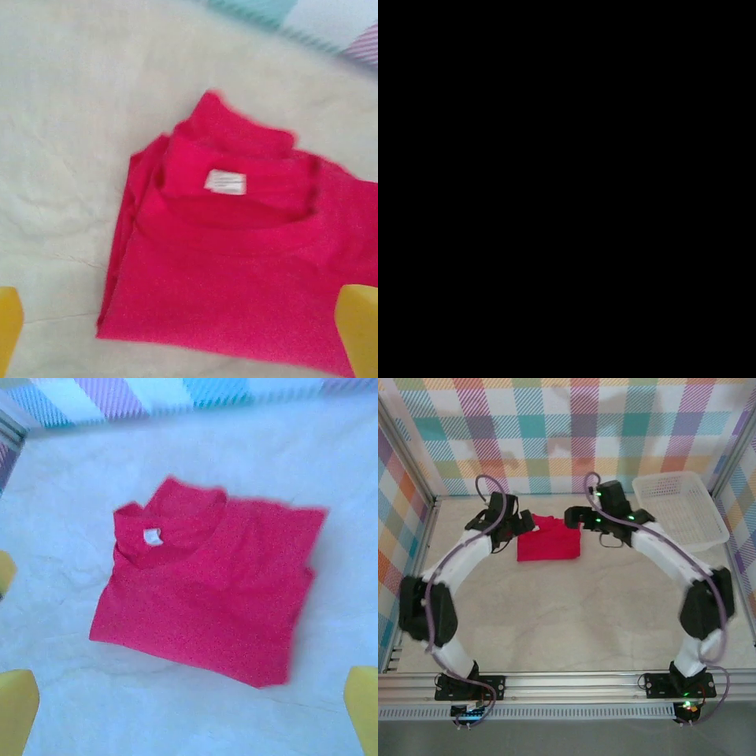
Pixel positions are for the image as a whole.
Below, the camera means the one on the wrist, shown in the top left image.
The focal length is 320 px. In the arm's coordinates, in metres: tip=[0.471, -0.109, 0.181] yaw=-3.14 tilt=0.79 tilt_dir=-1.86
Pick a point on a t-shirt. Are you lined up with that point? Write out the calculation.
T-shirt: at (255, 262)
Going straight down, the gripper lands at: (120, 290)
Gap right in the image ≈ 0.095 m
Gap up in the image ≈ 0.019 m
Image right, in the arm's axes = (cos(yaw), sin(yaw)) = (cos(-3.14), sin(-3.14)) = (-1.000, -0.002)
Image up, in the arm's axes = (-sin(yaw), cos(yaw)) = (0.002, -1.000)
Move = gap right × image right + gap up × image up = 0.095 × (-1.000, -0.002) + 0.019 × (0.002, -1.000) = (-0.095, -0.019) m
Goal = tip + move = (0.471, -0.109) + (-0.095, -0.019) = (0.376, -0.128) m
Length of the move = √((-0.095)² + (-0.019)²) = 0.097 m
Lined up (within 0.02 m)? 0.097 ≥ 0.02, so no
